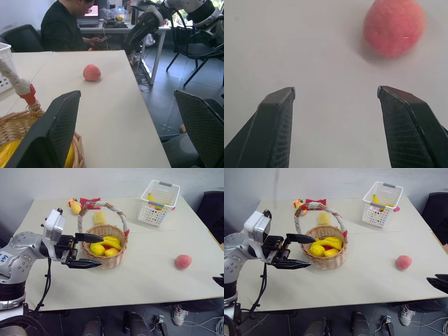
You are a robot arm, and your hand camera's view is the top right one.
Q1. For a 13 cm opening, is the peach at <395, 24> narrow enough?
A1. Yes

Q2. Range to the peach at <395, 24>, in centimetres? A rough figure will do.
A2. 23 cm

